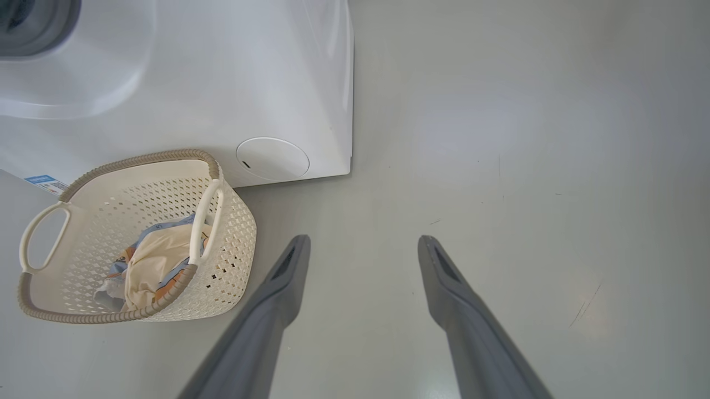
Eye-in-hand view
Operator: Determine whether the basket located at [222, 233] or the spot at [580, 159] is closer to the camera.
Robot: the basket located at [222, 233]
